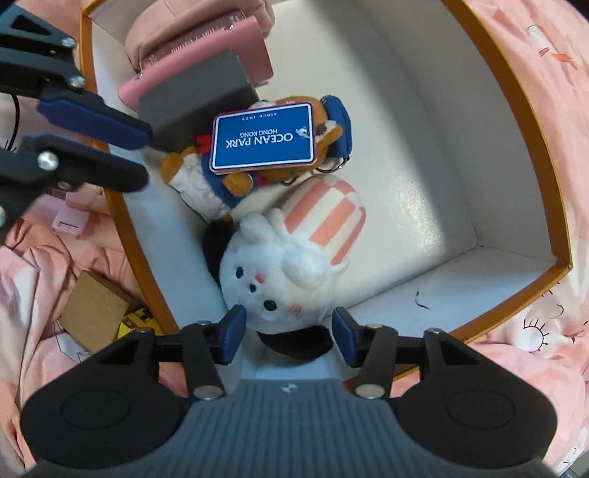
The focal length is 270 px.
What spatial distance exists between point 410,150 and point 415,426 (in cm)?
18.9

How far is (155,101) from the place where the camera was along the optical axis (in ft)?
0.47

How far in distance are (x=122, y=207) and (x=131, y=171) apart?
2.6 centimetres

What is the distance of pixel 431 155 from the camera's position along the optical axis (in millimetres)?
180

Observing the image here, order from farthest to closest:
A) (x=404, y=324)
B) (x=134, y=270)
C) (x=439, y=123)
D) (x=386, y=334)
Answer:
1. (x=439, y=123)
2. (x=404, y=324)
3. (x=134, y=270)
4. (x=386, y=334)

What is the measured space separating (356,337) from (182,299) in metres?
0.09

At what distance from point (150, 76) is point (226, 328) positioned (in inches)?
6.38

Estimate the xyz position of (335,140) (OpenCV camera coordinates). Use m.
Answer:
(0.026, -0.061, 0.146)

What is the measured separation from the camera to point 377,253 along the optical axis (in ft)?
0.63

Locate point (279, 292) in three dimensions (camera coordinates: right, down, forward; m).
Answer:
(-0.005, 0.024, 0.146)

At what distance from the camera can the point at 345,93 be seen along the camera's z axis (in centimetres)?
18.6

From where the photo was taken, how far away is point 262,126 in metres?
0.14

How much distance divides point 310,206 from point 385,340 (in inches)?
3.44

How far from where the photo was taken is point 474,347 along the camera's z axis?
186 mm

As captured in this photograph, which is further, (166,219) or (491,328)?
(166,219)

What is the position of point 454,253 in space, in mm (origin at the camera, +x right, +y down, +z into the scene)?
(125, 4, 184)

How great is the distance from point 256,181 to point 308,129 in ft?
0.15

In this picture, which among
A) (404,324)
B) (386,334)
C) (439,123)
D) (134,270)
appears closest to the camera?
(386,334)

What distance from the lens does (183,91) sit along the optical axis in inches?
5.50

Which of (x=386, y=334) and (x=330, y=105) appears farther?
(x=330, y=105)

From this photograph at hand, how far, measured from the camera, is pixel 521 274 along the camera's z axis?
12.0 cm

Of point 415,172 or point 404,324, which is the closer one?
point 404,324

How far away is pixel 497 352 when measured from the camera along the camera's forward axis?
18.5 cm
